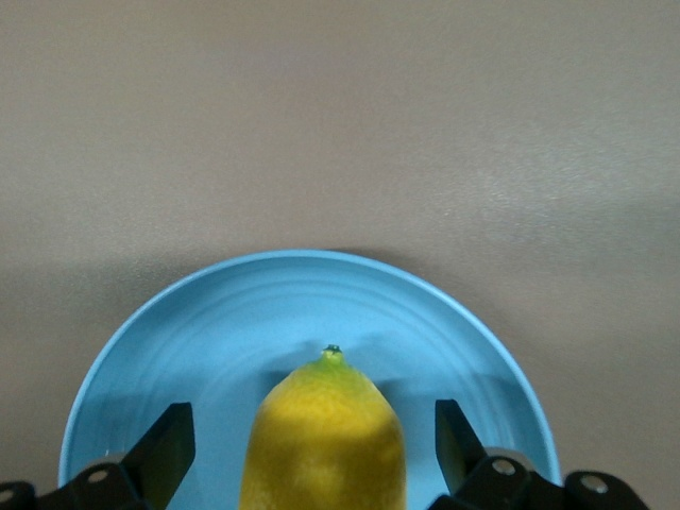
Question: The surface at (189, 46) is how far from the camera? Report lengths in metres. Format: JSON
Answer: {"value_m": 0.181}

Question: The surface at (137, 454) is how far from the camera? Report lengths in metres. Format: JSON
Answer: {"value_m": 0.114}

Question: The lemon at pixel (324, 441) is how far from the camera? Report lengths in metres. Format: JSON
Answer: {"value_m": 0.127}

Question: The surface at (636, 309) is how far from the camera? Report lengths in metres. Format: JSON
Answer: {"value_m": 0.174}

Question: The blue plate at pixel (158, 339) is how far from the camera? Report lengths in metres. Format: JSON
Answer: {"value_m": 0.168}

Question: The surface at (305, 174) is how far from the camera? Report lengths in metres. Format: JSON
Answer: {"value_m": 0.180}

